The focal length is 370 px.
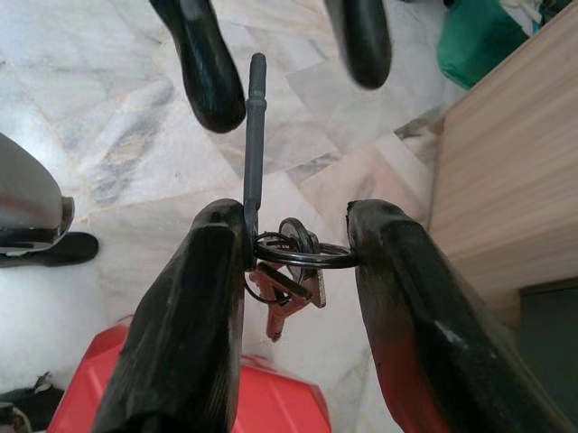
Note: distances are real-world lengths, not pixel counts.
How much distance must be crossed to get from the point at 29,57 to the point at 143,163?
0.391 metres

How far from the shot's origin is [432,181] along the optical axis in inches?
45.96

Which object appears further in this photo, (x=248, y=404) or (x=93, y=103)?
(x=93, y=103)

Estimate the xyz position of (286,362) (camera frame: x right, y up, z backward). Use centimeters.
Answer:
(-0.1, -34.6, -83.3)

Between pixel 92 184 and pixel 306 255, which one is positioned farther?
pixel 92 184

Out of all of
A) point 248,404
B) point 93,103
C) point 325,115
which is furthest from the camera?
point 325,115

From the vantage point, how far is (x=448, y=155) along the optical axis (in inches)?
41.78

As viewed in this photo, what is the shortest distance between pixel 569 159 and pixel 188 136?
0.839 meters

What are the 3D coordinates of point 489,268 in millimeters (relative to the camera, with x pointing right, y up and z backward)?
(465, -130, -830)

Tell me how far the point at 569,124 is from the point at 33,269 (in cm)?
110.3

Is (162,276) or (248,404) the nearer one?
(162,276)

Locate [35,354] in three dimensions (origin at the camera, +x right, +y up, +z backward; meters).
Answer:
(-0.474, -0.268, -0.682)

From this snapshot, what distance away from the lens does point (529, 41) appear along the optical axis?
0.926 metres

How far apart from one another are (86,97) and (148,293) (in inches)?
39.86

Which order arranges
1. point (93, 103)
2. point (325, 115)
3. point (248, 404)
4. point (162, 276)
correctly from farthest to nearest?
point (325, 115) > point (93, 103) > point (248, 404) > point (162, 276)

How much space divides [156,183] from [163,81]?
0.311 meters

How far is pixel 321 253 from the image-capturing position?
0.099 metres

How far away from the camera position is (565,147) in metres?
0.683

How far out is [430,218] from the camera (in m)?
1.007

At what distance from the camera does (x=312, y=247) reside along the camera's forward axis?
100mm

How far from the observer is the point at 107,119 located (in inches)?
35.55

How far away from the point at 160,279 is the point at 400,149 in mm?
1197

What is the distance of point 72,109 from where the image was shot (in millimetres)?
885
